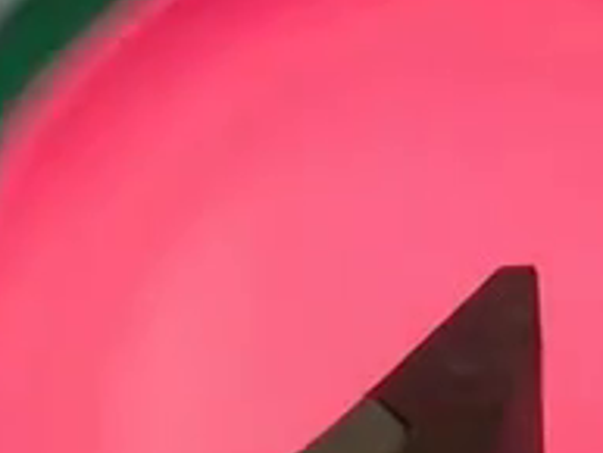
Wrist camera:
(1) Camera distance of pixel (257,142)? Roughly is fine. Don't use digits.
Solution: Two hundred thirty-four millimetres
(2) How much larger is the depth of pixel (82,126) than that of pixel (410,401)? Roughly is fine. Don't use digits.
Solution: One hundred sixty-three millimetres
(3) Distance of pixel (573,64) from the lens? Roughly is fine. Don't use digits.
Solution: Two hundred twelve millimetres
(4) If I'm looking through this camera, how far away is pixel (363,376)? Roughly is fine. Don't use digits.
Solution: Two hundred thirteen millimetres
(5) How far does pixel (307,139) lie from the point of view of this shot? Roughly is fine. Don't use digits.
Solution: Two hundred thirty-two millimetres
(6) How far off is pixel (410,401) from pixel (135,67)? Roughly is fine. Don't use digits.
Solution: One hundred seventy-five millimetres
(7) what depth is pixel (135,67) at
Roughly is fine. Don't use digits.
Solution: Two hundred thirty-eight millimetres
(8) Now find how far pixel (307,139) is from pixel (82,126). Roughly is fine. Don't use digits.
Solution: Forty-eight millimetres
